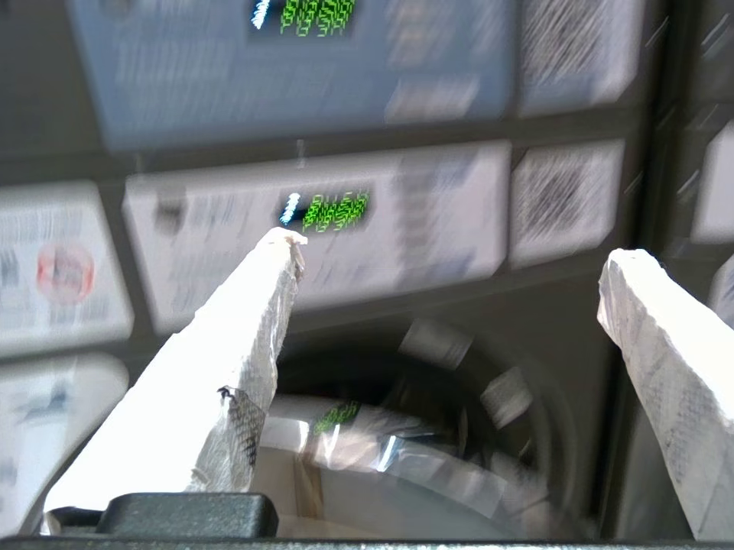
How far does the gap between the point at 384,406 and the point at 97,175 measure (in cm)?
28.7

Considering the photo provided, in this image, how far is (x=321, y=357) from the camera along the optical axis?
0.403 m

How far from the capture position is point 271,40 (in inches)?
11.86

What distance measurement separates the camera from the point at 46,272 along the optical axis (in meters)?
0.322

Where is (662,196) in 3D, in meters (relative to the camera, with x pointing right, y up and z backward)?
(0.282, 0.075, -0.457)

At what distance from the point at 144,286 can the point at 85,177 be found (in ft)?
0.248

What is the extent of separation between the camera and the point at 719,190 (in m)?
0.440

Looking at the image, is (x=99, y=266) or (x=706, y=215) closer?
(x=99, y=266)

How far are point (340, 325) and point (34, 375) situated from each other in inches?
8.13

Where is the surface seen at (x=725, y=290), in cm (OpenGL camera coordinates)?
(36.8, -1.6, -48.5)

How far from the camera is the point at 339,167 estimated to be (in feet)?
1.120

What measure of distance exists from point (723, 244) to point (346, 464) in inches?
16.51

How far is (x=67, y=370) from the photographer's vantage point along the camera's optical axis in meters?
0.349

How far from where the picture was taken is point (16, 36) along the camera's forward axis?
27.4 cm

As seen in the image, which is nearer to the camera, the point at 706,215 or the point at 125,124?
the point at 125,124

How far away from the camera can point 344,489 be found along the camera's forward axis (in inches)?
17.87

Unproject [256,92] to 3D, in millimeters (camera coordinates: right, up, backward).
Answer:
(-67, 111, -310)

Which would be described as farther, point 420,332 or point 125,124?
point 420,332

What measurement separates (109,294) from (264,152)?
136 mm

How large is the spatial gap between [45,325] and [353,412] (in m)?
0.238

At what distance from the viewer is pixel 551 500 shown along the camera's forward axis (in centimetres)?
59.4
